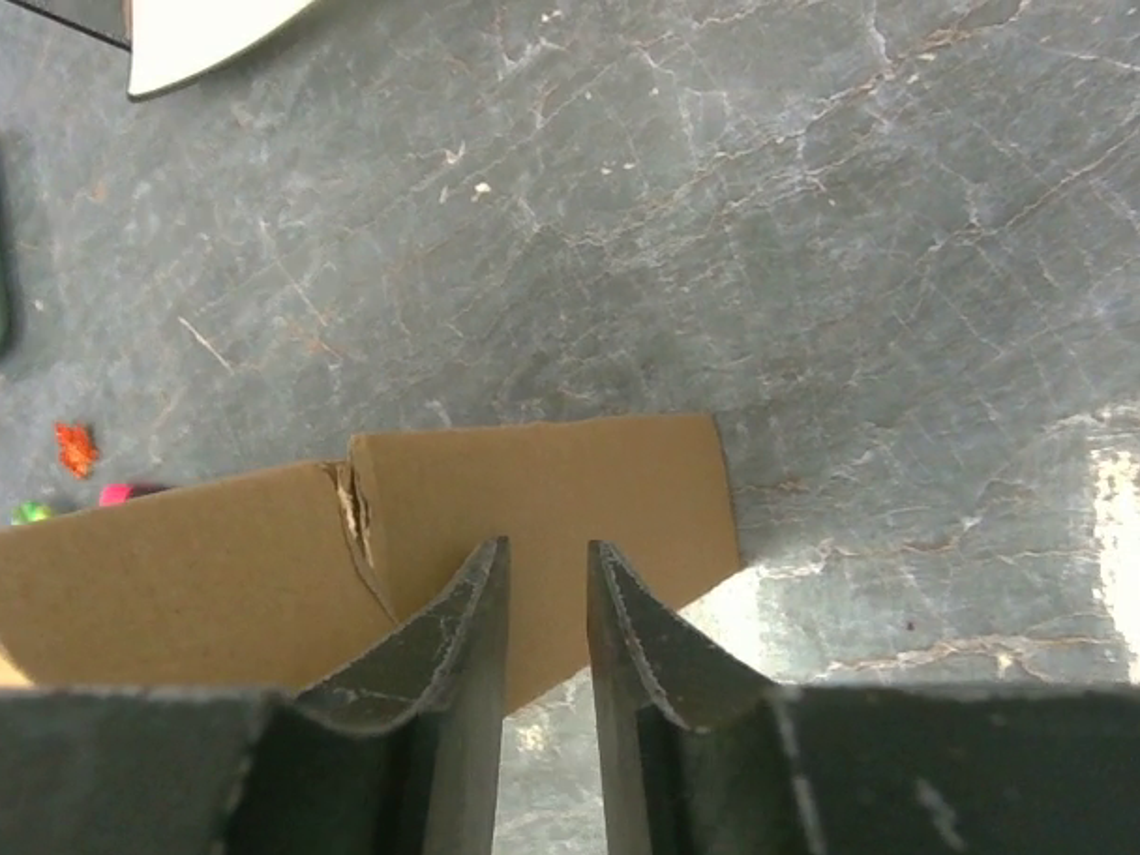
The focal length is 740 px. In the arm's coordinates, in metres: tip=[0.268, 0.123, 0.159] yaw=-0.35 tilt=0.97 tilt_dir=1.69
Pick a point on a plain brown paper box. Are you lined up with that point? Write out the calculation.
Plain brown paper box: pixel (267, 576)
Where the gripper would land if it went straight down: (769, 494)
Error right in the image ≈ -0.025 m
Error up in the image ≈ 0.001 m
Image right, in the arm's axes = (cos(yaw), sin(yaw)) = (cos(-0.35), sin(-0.35)) = (0.939, -0.343)
Image up, in the arm's axes = (-sin(yaw), cos(yaw)) = (0.343, 0.939)
Move = error right * image right + error up * image up = -0.025 * (0.939, -0.343) + 0.001 * (0.343, 0.939) = (-0.023, 0.010) m
Target = tip + move = (0.268, 0.123) + (-0.023, 0.010) = (0.245, 0.133) m
Distance to move = sqrt((-0.023)^2 + 0.010^2) = 0.025 m
Lined up (within 0.02 m)? 0.025 >= 0.02, so no
